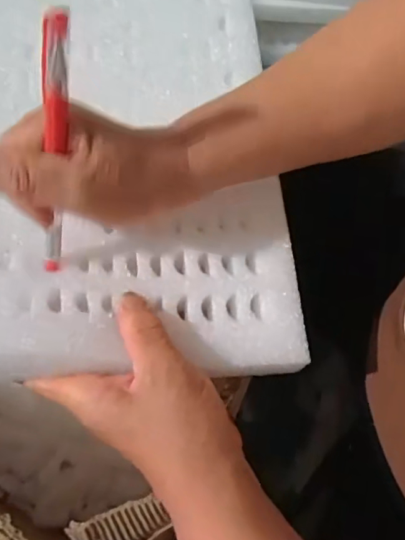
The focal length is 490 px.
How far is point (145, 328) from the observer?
0.898 feet

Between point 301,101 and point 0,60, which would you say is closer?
point 301,101

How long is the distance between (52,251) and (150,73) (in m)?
0.169

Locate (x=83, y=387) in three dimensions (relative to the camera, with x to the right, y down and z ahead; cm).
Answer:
(-6.5, 6.4, 27.4)

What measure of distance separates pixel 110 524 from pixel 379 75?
302mm

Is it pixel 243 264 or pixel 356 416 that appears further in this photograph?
pixel 356 416

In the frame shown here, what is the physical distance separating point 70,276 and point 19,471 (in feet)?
0.970

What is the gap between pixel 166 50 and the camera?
15.19 inches

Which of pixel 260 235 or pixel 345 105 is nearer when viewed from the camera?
pixel 345 105

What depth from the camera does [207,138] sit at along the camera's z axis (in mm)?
264

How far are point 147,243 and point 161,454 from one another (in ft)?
0.422

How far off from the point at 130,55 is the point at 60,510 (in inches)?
16.53

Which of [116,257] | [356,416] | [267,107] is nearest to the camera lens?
[267,107]

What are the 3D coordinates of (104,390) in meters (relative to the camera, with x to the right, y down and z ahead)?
(-0.053, 0.064, 0.270)

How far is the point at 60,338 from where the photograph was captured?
27.6 centimetres

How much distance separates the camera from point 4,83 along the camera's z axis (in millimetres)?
359

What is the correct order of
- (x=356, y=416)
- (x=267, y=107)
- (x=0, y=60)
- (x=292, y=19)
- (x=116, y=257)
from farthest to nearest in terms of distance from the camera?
(x=292, y=19) > (x=356, y=416) > (x=0, y=60) > (x=116, y=257) > (x=267, y=107)

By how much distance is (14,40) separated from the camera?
0.375 meters

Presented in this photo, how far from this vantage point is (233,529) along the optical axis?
0.241 m

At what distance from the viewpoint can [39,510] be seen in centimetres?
48.3

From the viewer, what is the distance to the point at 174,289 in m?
0.302

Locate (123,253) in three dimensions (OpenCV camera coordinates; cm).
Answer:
(-5.0, -1.0, 31.2)
